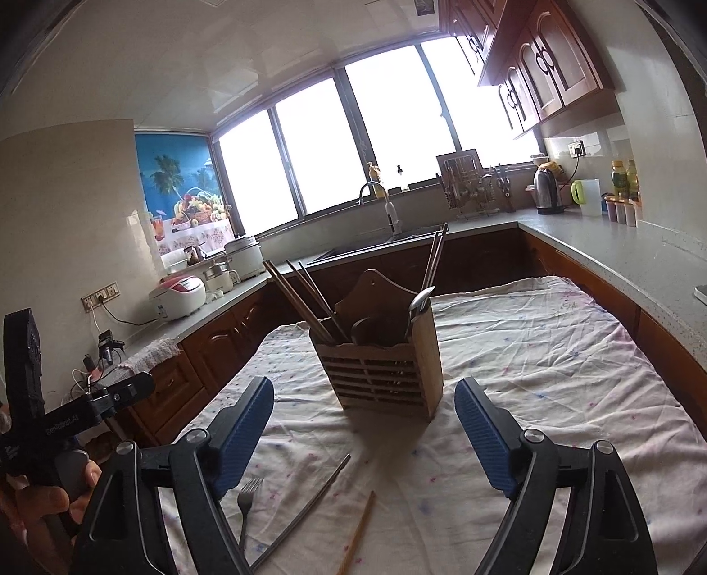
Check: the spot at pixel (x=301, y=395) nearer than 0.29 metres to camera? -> No.
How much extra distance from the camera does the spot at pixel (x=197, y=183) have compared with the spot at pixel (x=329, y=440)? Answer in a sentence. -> With the spot at pixel (x=329, y=440) set to zero depth, the spot at pixel (x=197, y=183) sits at 1.69 metres.
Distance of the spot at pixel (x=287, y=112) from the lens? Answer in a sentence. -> The distance between the lens and the spot at pixel (x=287, y=112) is 2.01 metres.
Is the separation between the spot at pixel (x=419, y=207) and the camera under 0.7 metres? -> No.
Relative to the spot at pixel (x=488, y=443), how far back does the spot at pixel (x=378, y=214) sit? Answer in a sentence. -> The depth of the spot at pixel (x=378, y=214) minus the depth of the spot at pixel (x=488, y=443) comes out to 1.81 metres.
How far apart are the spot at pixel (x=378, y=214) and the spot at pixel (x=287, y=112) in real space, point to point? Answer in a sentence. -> The distance separating the spot at pixel (x=378, y=214) and the spot at pixel (x=287, y=112) is roughly 1.27 metres.
